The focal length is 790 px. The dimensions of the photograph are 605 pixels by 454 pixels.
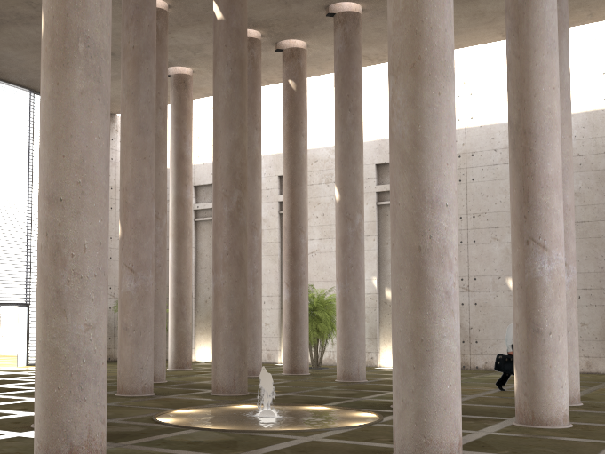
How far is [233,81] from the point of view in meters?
18.0

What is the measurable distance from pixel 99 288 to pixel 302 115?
55.9 feet

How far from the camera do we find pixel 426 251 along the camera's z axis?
30.2 ft

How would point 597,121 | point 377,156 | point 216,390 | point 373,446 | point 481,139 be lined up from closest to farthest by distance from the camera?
1. point 373,446
2. point 216,390
3. point 597,121
4. point 481,139
5. point 377,156

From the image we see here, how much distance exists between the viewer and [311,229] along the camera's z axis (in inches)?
1186

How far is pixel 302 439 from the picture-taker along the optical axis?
10750 millimetres

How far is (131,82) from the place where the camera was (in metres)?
17.7

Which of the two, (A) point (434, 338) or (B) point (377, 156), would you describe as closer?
(A) point (434, 338)

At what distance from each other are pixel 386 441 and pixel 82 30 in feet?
21.4

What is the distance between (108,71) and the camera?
9.18 m

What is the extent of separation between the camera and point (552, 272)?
12382 millimetres

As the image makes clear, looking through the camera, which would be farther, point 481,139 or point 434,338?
point 481,139

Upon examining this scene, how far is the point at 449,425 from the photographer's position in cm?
902

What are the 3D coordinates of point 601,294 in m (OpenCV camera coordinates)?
(9.23, 2.10, 24.85)

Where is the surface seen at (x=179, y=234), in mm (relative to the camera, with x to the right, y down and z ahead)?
(-4221, 275, 26936)

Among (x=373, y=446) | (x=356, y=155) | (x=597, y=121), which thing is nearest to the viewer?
(x=373, y=446)

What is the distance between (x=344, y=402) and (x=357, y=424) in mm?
3475

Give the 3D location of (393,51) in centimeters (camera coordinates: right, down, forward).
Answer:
(109, -212, 973)

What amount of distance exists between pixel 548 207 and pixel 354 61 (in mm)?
10979

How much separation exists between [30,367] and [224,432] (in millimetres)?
18599

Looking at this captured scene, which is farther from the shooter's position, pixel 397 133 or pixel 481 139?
pixel 481 139

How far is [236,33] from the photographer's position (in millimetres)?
18145

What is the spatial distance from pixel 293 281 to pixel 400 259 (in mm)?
15149
